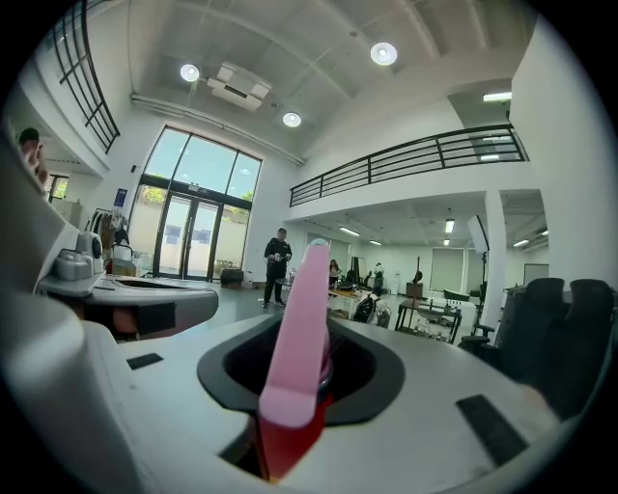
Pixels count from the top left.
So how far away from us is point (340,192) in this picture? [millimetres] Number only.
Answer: 2788
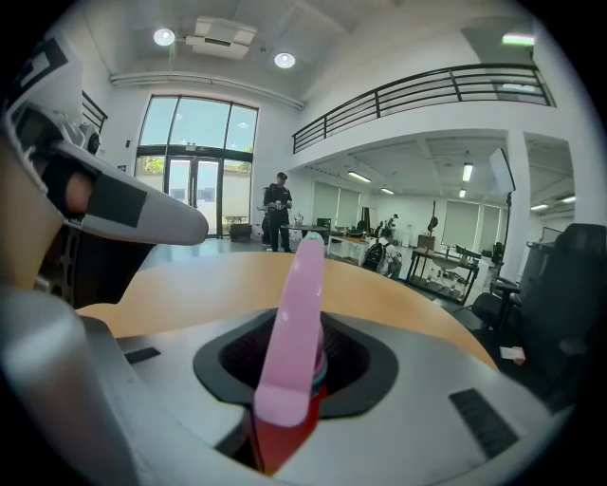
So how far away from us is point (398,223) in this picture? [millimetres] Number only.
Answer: 5095
